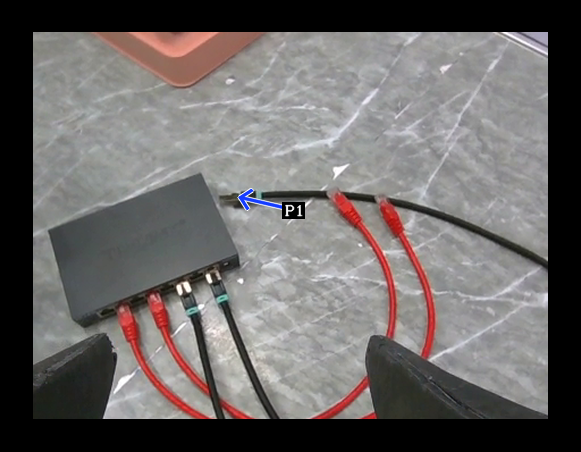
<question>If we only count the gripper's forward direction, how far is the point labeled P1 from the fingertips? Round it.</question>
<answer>0.28 m along the approach axis.</answer>
